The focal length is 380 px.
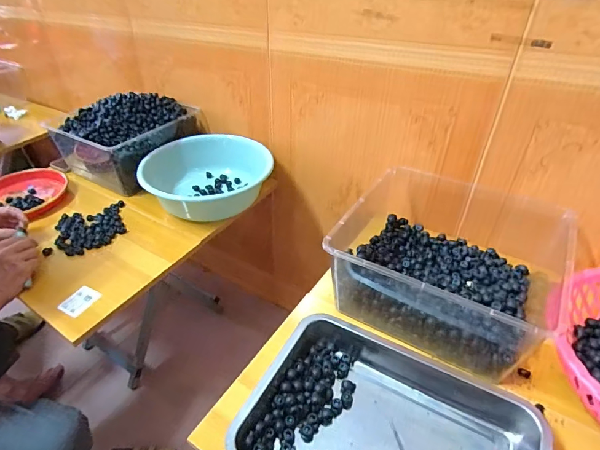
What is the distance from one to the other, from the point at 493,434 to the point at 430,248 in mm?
329

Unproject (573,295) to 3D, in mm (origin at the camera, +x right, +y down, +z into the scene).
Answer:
(384, 100, 584)

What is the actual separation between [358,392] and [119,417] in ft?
2.658

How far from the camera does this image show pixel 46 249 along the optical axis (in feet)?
2.447

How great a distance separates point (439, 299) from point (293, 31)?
0.572 metres

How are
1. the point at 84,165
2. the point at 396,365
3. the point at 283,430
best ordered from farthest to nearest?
1. the point at 84,165
2. the point at 396,365
3. the point at 283,430

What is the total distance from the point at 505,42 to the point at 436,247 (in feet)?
1.137

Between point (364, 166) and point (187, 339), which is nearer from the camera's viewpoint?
point (364, 166)

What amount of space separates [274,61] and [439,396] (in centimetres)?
69.6

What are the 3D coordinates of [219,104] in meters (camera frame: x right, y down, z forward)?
(-0.210, -0.312, 0.965)

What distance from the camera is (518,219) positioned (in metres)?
0.728

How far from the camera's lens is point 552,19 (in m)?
0.564

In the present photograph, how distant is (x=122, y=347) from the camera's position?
116.5 centimetres

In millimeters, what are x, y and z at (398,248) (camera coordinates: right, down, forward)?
(181, 44, 740)

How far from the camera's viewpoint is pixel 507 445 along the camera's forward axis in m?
0.480

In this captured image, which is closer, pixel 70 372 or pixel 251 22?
pixel 251 22

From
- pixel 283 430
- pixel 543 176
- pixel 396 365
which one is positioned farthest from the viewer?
pixel 543 176

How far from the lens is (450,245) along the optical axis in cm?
73.4

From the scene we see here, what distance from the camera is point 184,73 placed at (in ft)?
3.324

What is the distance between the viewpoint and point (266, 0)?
764 mm

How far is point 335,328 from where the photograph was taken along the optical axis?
23.53 inches

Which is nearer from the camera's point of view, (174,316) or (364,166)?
(364,166)

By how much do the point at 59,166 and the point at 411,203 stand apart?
987mm
